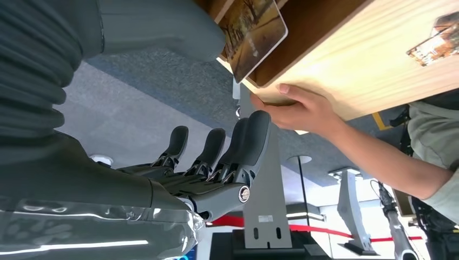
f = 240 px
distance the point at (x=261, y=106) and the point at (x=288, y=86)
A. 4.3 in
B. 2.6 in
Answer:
B
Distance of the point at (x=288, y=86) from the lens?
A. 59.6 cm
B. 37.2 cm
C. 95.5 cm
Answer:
B
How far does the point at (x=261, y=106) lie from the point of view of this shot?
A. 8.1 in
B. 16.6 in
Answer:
B
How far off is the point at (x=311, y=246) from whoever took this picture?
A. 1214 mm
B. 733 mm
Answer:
A
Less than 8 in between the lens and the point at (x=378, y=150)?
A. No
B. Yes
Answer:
A
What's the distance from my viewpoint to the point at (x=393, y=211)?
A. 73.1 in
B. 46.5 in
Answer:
A
